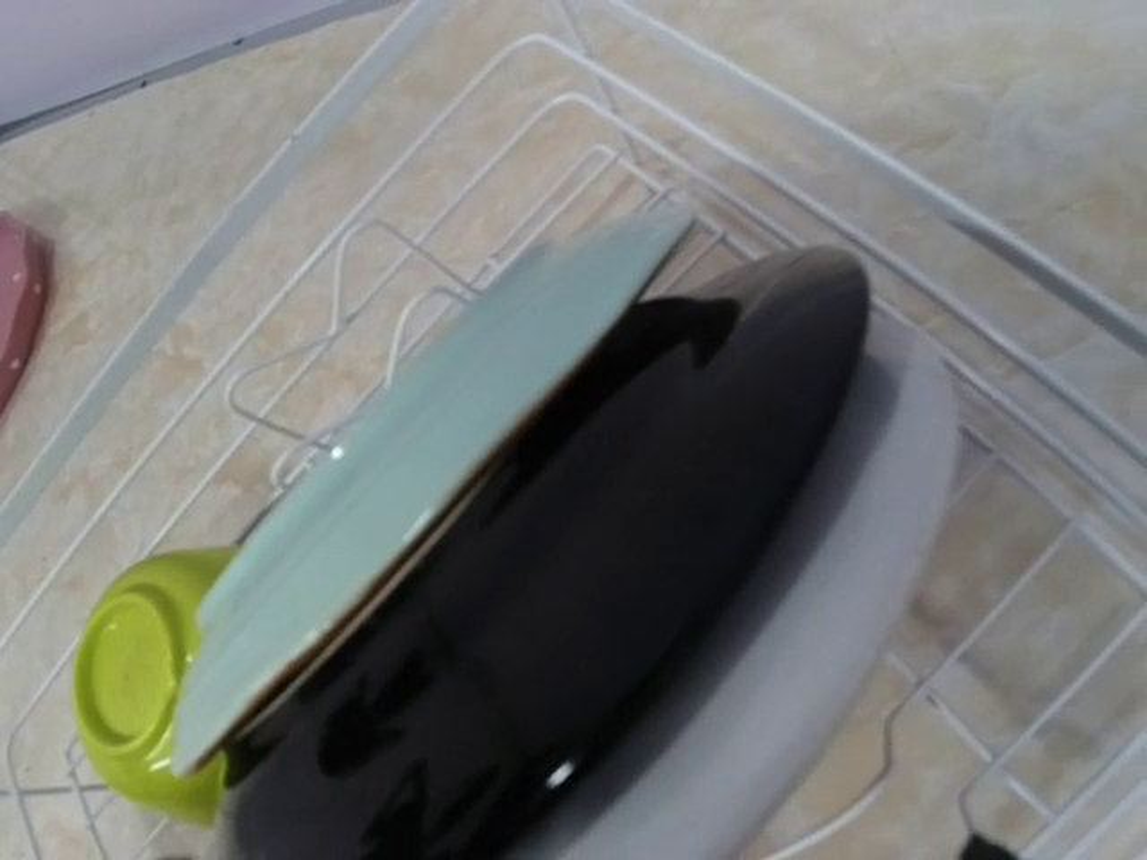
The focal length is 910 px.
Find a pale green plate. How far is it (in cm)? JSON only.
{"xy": [336, 536], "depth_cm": 16.1}
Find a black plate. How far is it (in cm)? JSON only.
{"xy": [619, 524], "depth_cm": 13.3}
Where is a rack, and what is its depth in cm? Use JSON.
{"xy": [622, 147], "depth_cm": 37.3}
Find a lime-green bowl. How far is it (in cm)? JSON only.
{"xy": [137, 653], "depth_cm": 30.3}
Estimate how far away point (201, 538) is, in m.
0.415
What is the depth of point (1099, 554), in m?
0.245
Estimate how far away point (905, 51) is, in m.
0.326
